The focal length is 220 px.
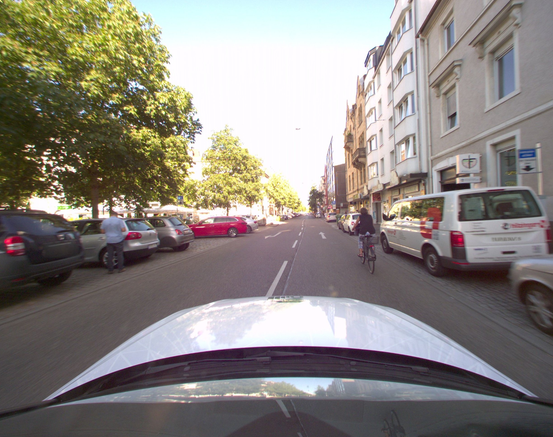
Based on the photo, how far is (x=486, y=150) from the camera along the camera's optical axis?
8456 millimetres

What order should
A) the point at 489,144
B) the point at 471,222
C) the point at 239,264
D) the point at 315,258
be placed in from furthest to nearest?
the point at 489,144 → the point at 315,258 → the point at 239,264 → the point at 471,222

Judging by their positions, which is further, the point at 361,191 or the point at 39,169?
the point at 361,191

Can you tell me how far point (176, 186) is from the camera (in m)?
12.4

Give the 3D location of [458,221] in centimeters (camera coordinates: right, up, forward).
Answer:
(370, -6, 435)

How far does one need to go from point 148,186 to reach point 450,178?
16.5 meters

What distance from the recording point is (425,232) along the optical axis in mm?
5227

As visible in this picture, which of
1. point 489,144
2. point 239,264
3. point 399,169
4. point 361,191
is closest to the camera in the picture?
point 239,264

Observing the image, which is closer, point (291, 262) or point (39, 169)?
point (291, 262)

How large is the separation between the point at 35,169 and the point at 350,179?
121ft

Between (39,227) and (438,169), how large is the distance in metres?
15.5

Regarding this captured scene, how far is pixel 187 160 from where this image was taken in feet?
34.6

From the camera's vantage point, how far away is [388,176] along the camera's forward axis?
18.9 meters

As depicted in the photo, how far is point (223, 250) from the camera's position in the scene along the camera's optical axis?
977 centimetres

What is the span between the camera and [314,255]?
26.3 feet

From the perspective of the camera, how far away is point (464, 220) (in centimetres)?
430

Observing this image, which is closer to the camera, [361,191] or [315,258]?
[315,258]

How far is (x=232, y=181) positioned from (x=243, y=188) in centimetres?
149

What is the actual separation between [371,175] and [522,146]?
16.9 metres

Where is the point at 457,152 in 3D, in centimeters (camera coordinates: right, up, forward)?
(865, 311, 1015)

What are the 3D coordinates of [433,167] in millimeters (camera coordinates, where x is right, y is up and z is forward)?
(8990, 2917, 12288)

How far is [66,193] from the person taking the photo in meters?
11.4

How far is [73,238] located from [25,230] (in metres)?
0.86
